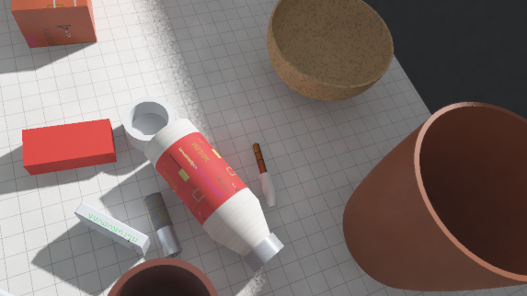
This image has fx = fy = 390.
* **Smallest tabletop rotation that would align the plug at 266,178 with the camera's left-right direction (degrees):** 74
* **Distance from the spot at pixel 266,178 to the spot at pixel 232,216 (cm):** 6.6
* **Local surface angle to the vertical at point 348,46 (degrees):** 43
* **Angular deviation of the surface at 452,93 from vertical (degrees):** 0
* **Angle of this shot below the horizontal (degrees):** 62
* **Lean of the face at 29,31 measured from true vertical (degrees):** 0
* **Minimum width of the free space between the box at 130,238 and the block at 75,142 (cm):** 4.0
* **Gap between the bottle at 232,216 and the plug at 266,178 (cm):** 1.7
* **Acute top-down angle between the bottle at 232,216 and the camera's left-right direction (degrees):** 48
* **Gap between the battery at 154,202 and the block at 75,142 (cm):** 4.3
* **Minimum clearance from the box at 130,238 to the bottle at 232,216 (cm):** 3.6
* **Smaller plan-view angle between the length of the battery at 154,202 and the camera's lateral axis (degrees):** 64
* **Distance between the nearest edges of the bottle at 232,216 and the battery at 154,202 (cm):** 1.0
